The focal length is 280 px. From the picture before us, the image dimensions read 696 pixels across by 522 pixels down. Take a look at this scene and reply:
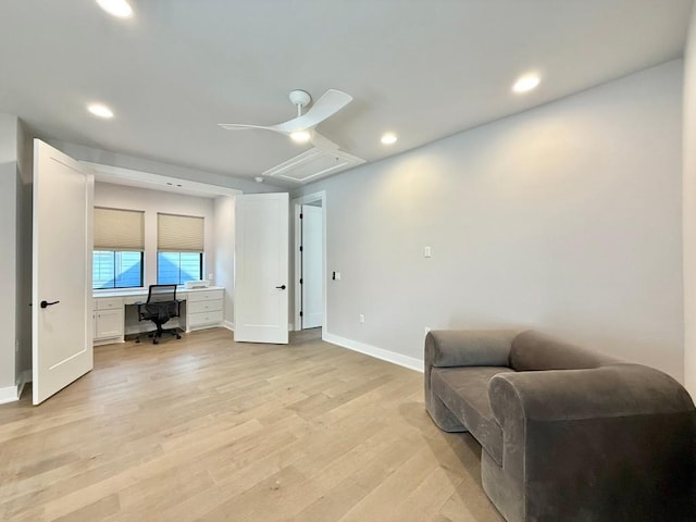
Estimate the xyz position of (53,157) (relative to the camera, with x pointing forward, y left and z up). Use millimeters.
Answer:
(2668, 2822, 996)

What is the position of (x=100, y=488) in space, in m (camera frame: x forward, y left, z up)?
(1.53, 1.36, -1.25)

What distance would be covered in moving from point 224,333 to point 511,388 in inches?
189

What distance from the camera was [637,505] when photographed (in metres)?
1.14

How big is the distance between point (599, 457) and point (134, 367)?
13.9 ft

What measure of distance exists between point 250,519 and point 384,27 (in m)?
2.67

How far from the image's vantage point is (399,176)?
347 centimetres

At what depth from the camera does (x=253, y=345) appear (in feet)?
13.8

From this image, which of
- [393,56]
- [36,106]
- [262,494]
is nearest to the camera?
[262,494]

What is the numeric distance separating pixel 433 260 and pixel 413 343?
3.33 ft

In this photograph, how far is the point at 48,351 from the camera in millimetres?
2561

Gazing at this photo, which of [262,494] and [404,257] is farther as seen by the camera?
[404,257]

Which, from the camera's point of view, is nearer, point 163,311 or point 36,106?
point 36,106

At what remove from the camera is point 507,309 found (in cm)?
257

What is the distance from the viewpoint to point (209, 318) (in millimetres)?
5293

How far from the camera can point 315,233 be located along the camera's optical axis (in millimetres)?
5340

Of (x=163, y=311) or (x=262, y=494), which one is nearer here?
(x=262, y=494)

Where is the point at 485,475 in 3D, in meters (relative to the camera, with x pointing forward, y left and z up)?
(1.46, -0.72, -1.13)

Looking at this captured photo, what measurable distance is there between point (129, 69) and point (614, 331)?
12.9 ft

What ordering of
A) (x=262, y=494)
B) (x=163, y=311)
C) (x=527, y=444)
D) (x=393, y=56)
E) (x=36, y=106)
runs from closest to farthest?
(x=527, y=444), (x=262, y=494), (x=393, y=56), (x=36, y=106), (x=163, y=311)

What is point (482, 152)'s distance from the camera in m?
2.74

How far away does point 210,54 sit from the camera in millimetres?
1779

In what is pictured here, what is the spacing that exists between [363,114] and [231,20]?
1267 mm
